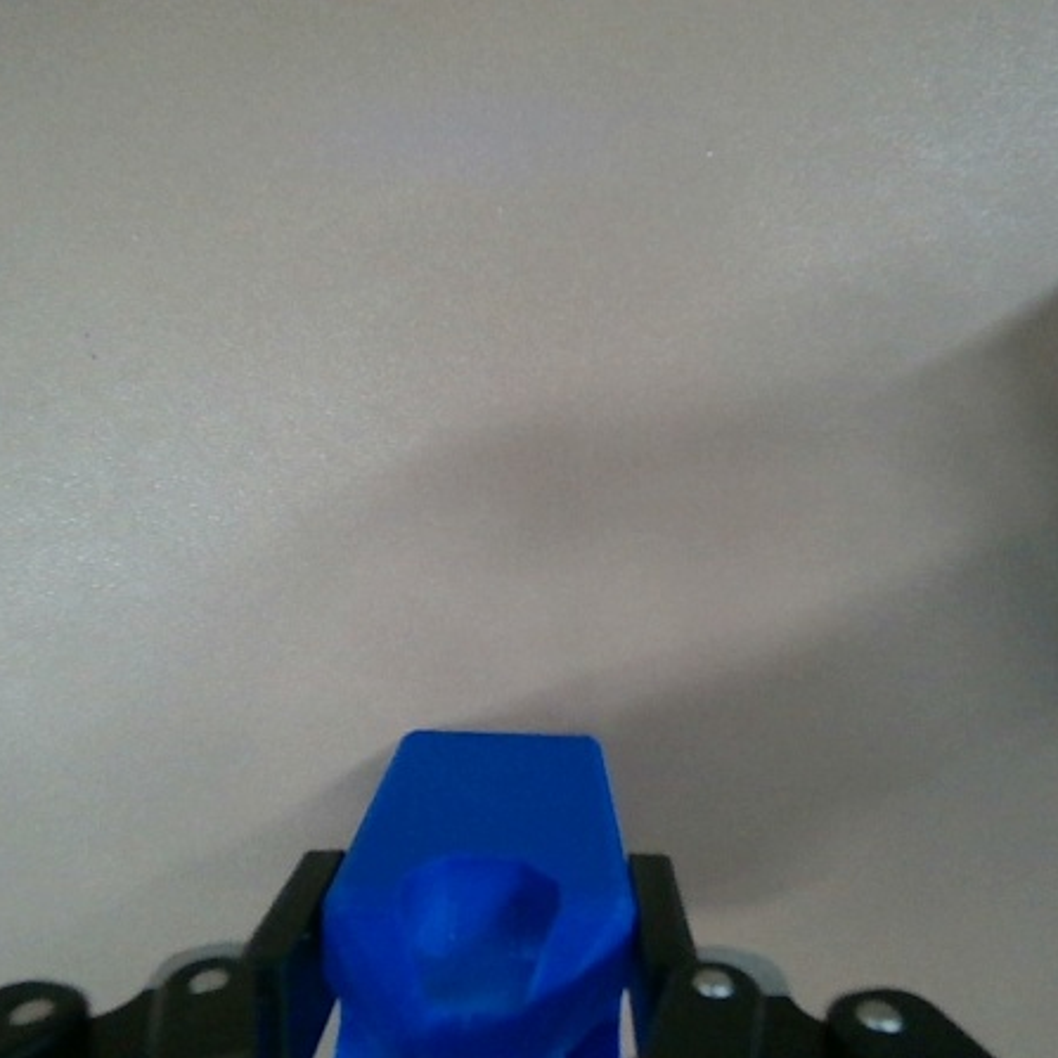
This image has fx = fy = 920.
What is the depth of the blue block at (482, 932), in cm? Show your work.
Physical size ≈ 4.3 cm
Edge pixels: (323, 932), (630, 932)
Apparent size = 630 − 323 = 307 px
Distance from the camera = focal length × physical size ÷ apparent size = 920 × 4.3 ÷ 307 = 12.9 cm
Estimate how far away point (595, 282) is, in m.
0.198
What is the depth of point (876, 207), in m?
0.197
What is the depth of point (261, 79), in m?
0.191
